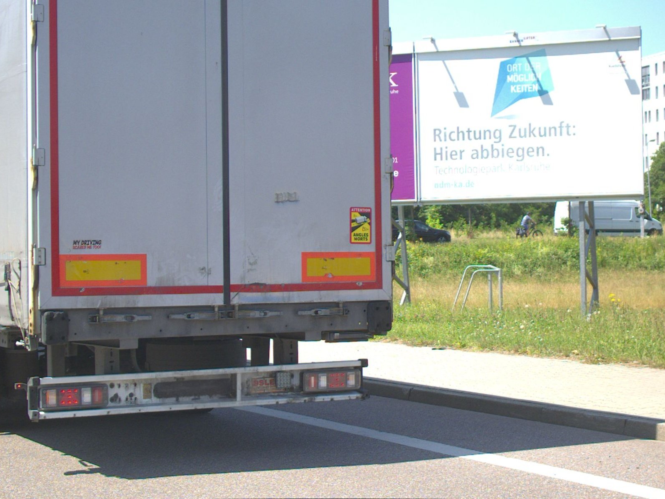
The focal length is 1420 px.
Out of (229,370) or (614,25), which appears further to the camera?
(614,25)

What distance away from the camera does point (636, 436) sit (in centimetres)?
1053

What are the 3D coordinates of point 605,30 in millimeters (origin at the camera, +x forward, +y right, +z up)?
(33932, 6512, 5172)

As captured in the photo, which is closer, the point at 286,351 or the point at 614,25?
the point at 286,351

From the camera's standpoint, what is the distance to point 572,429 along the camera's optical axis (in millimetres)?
11213

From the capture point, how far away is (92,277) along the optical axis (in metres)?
8.38

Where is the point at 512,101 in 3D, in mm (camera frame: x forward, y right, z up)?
(34993, 4414, 3611)

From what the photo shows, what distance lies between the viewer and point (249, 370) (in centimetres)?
1039

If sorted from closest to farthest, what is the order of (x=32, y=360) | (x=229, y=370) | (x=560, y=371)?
(x=229, y=370) → (x=32, y=360) → (x=560, y=371)

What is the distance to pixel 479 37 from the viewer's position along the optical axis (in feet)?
115

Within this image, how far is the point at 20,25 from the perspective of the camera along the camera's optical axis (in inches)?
357

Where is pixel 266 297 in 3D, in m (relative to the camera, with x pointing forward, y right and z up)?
(8.84, -0.41, -0.30)

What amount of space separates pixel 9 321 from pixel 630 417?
15.9 ft

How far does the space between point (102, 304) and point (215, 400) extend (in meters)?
1.14

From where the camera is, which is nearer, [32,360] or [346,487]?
[346,487]

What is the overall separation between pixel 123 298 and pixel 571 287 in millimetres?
54093

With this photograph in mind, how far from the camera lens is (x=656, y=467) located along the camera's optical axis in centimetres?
921

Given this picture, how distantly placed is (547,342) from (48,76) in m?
8.84

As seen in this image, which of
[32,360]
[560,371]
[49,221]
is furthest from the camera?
[560,371]

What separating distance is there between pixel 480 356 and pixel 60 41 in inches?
348

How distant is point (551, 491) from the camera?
8347mm

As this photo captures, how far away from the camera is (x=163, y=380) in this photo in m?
10.8

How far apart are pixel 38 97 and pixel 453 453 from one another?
12.1ft
